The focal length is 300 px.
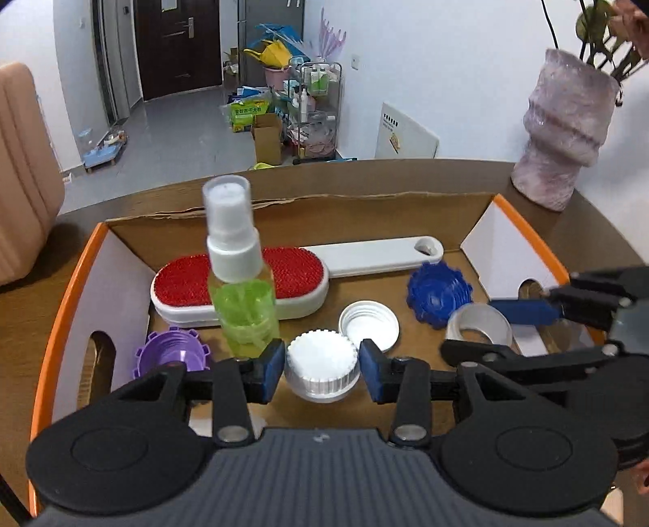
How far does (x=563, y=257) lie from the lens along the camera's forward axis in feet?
0.937

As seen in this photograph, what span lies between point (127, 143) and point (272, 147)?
1.628 m

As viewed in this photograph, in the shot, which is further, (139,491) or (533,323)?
(533,323)

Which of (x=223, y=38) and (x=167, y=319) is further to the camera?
(x=223, y=38)

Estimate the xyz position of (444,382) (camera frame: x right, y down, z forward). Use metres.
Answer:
(0.042, 0.041, 0.093)

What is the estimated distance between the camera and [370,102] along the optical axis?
4.185 ft

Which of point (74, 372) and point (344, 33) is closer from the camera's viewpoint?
point (74, 372)

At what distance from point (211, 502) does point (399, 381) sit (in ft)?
0.248

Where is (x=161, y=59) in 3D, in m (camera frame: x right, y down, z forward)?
(-2.136, -2.719, 2.900)

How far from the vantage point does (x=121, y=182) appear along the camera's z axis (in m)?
1.742

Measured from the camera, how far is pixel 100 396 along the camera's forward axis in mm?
124

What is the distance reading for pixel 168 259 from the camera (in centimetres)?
20.7

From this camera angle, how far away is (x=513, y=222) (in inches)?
8.21

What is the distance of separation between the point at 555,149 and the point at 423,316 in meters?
0.323

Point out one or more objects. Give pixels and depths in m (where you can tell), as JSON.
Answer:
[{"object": "spray bottle", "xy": [243, 307], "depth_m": 0.129}, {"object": "white ribbed cap", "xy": [322, 367], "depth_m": 0.135}, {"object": "cardboard box", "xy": [56, 320]}]

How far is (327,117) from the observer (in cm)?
168.1

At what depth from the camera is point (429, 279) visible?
0.217m

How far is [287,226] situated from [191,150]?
7.342 ft
